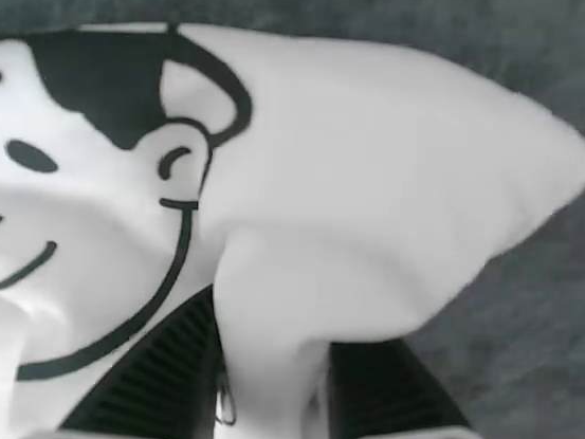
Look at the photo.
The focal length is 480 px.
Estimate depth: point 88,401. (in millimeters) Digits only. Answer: 86
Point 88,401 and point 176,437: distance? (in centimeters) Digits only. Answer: 1.7
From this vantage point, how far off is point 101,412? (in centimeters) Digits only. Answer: 8.4
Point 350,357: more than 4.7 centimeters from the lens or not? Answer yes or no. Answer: Yes
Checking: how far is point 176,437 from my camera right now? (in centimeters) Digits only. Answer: 8.1
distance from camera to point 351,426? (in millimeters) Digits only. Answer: 83
